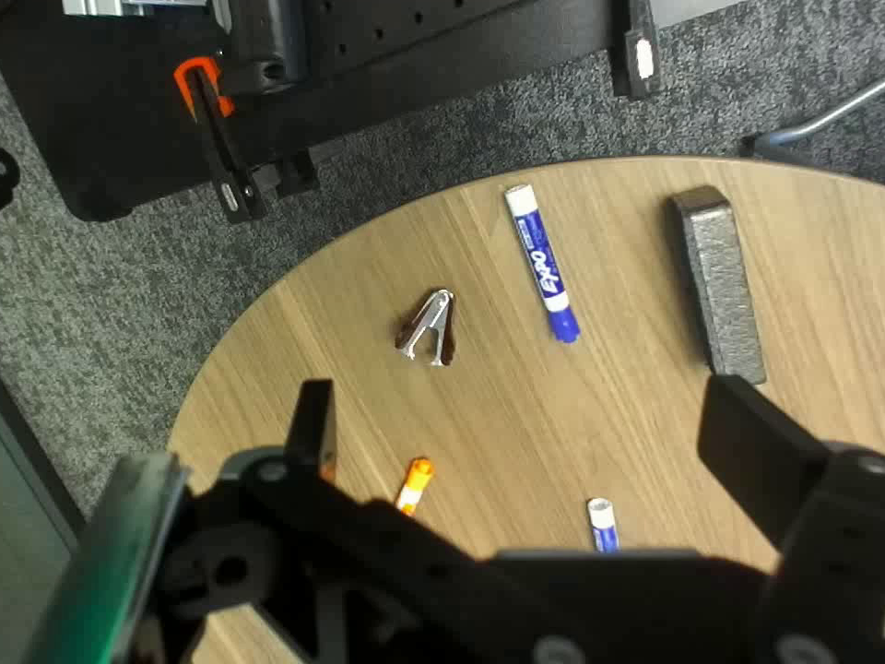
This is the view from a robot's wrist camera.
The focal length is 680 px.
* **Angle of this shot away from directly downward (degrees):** 26
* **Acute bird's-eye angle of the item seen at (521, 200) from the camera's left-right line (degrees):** 69
